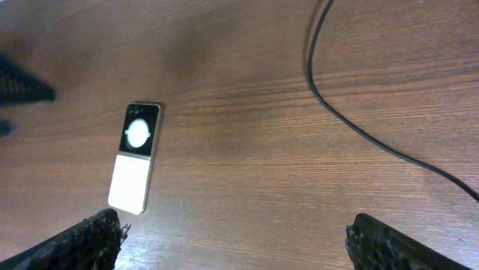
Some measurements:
The gap from the gripper tips to the phone seen at (133,162) is around 0.328 m.
